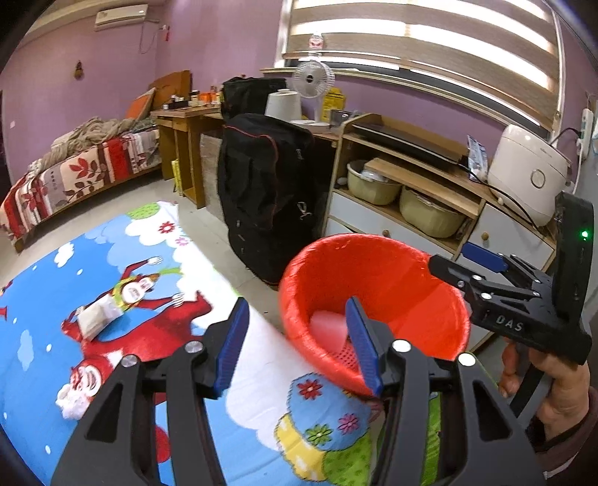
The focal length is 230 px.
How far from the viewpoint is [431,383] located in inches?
2.37

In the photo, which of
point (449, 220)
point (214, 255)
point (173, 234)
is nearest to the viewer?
point (173, 234)

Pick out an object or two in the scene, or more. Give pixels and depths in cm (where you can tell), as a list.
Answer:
- crumpled tissue (95,317)
- cartoon tablecloth (112,261): 30.7 cm

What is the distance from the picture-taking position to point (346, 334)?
1.213 feet

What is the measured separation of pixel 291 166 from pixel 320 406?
2.293 feet

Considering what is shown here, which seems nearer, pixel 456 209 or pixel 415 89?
pixel 456 209

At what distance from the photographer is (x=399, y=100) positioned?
0.739 m

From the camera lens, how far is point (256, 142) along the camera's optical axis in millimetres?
715

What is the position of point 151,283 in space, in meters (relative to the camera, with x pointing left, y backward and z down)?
(0.217, -0.289, 0.055)

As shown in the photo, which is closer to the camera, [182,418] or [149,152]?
[182,418]

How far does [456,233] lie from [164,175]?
2.320 m

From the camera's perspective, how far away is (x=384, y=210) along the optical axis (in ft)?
2.373

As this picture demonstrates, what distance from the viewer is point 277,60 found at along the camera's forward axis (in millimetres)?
1024

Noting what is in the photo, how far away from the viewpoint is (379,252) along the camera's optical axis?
1.232 feet

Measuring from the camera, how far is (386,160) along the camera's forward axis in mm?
654

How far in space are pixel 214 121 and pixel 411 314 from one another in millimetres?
1483

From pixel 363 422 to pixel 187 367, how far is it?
0.704 feet

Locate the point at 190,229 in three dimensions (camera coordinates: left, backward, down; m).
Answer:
(0.703, -1.397, -0.109)
